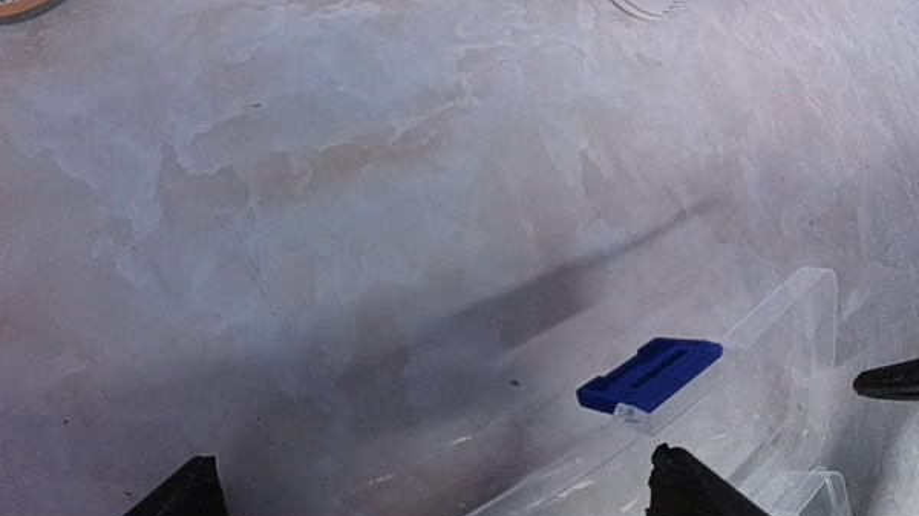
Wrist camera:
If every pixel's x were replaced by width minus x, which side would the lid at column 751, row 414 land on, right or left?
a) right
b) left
b
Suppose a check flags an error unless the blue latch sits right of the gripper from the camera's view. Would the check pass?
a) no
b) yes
b
